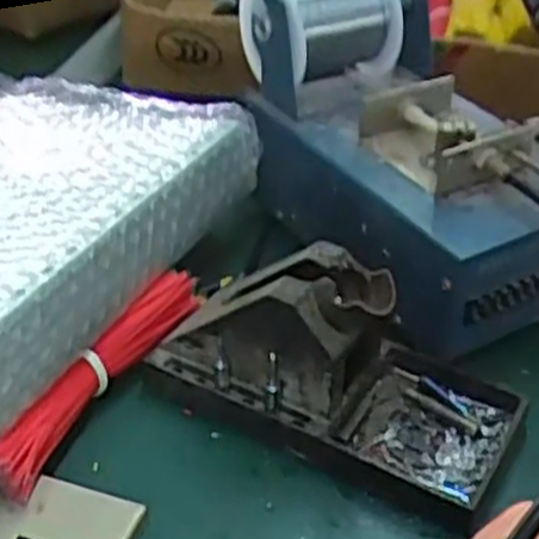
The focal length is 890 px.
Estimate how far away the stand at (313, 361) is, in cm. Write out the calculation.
Edges: (207, 295), (508, 445)
Physical size ≈ 14.7 cm
Size in pixels = sqrt((508 - 207)^2 + (445 - 295)^2) = 336 px
Distance = focal length * physical size / size in pixels = 890 * 14.7 / 336 = 38.9 cm
